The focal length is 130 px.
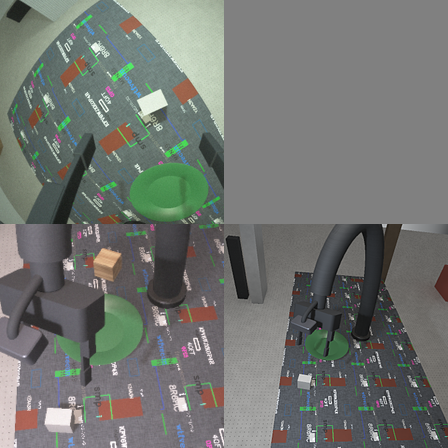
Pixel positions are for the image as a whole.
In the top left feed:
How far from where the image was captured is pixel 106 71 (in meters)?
0.283

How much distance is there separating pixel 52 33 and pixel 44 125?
143.1 centimetres

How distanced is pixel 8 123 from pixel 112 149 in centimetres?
223.9

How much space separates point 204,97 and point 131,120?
0.843 m

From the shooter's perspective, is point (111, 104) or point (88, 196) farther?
point (88, 196)

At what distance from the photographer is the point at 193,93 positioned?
22.2 centimetres

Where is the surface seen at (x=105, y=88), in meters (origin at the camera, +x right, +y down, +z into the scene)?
(-0.015, -0.050, 0.285)

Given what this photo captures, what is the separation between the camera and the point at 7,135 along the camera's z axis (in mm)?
1781

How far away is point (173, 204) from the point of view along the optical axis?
24.1cm

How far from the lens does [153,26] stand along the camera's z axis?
90.2 centimetres

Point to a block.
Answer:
(152, 102)

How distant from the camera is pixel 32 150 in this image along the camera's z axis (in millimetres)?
400

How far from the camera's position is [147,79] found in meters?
0.253

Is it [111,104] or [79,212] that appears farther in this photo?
[79,212]

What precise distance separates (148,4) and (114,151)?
4.196 feet

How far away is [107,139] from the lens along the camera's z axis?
292 mm

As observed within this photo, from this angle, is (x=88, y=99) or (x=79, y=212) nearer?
(x=88, y=99)

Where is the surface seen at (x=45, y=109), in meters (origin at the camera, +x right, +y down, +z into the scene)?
(-0.198, -0.008, 0.356)

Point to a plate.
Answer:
(169, 192)
